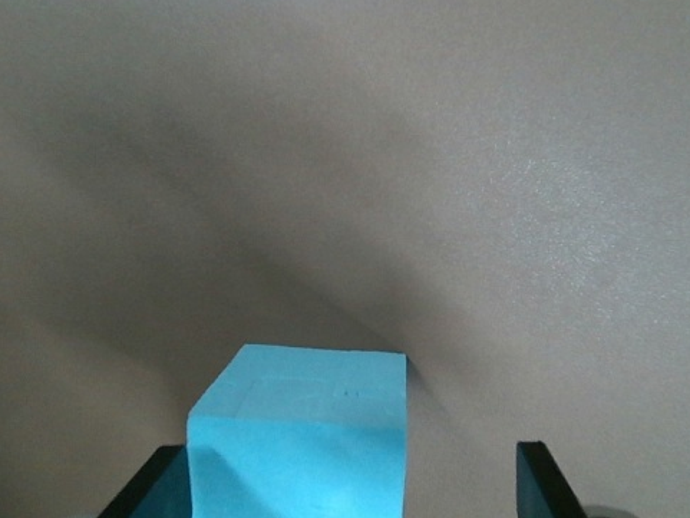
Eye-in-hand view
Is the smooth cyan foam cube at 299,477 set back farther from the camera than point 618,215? Nope
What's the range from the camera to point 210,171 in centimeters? About 20.2cm
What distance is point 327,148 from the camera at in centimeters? About 19.7cm
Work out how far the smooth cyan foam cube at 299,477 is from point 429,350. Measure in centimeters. About 7.3cm
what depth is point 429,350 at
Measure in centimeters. About 20.7cm
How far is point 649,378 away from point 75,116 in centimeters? About 23.0cm
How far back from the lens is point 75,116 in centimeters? About 20.2cm
